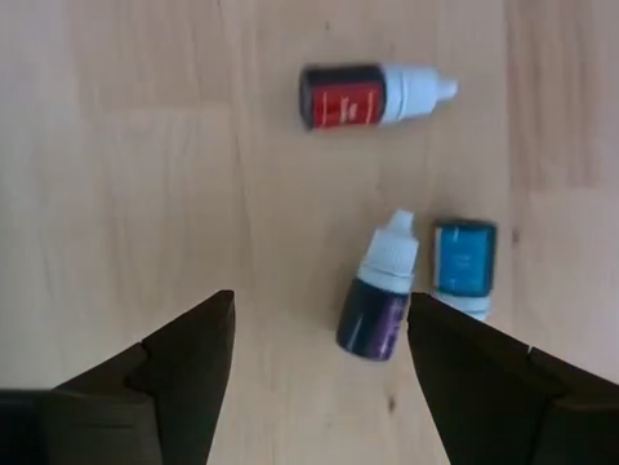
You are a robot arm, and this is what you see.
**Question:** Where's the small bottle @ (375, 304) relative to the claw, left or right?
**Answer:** right

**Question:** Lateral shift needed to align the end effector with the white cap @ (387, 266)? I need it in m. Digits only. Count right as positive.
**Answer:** 0.025

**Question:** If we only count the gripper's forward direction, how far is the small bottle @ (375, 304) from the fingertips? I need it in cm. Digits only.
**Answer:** 2.4

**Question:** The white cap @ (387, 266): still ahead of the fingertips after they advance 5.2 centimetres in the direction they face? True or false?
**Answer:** False.

